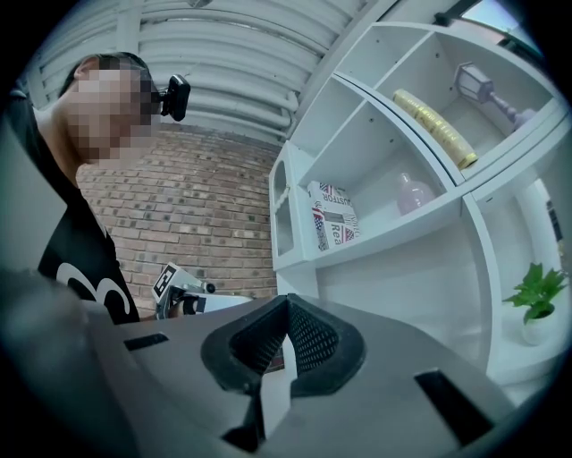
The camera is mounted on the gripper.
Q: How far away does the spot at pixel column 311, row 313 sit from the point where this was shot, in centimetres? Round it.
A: Roughly 7 centimetres
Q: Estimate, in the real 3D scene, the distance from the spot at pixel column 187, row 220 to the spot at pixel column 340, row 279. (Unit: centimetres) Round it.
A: Roughly 90 centimetres
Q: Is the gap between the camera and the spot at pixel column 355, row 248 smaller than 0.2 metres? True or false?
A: False
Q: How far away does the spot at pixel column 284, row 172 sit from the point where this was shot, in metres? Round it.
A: Roughly 0.76 metres
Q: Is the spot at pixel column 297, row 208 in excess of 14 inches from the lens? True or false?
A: True
